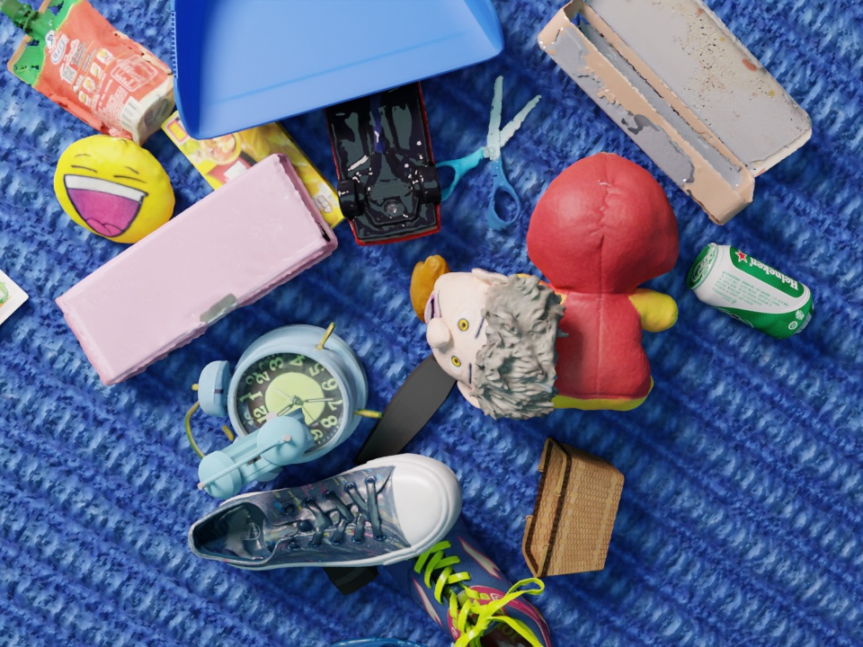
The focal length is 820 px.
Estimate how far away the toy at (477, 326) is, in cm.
65.6
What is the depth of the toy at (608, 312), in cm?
68.1
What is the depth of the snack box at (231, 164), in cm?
68.6
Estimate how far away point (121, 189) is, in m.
0.65
